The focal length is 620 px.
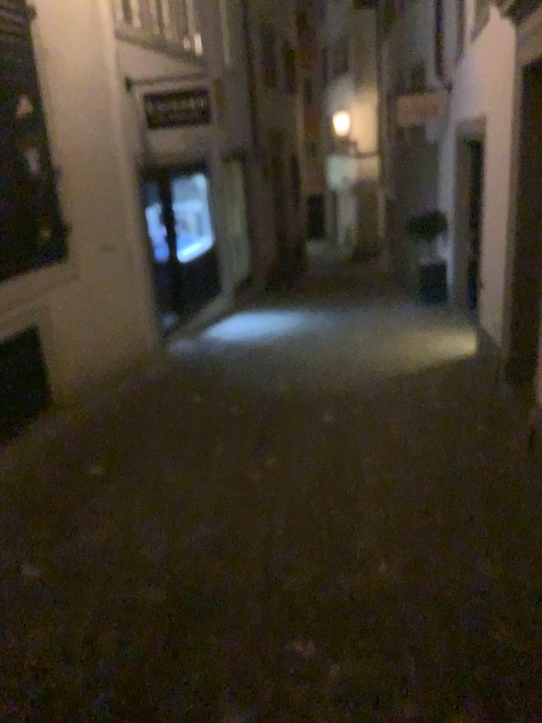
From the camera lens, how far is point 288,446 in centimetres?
417

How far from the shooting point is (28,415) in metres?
4.41

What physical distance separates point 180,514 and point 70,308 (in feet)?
7.63

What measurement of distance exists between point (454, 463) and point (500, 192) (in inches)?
82.7

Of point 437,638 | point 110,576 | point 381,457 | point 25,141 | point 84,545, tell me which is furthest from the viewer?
point 25,141

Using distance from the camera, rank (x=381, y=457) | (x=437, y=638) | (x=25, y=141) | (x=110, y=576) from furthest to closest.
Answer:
(x=25, y=141), (x=381, y=457), (x=110, y=576), (x=437, y=638)

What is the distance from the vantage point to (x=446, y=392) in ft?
15.4

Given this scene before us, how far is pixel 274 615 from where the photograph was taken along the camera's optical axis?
2400mm

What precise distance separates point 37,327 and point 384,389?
2680 millimetres

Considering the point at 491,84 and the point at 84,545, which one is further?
the point at 491,84

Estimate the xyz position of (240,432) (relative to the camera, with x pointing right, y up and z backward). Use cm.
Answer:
(-21, -56, -440)

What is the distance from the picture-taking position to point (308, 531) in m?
3.11

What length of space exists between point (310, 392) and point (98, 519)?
2.17 metres

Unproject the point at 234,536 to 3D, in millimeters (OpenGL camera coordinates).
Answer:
(-176, -909, -3080)

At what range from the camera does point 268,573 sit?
2.72m

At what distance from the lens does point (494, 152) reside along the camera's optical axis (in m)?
4.55

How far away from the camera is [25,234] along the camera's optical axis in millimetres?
4336

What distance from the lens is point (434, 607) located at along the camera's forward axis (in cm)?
240

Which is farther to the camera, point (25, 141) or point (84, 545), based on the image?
point (25, 141)

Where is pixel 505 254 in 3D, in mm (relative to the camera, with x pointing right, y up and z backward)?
(1755, 740, -4617)

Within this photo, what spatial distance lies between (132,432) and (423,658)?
9.17 feet

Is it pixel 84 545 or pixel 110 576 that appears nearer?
pixel 110 576

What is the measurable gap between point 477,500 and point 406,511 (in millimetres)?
384
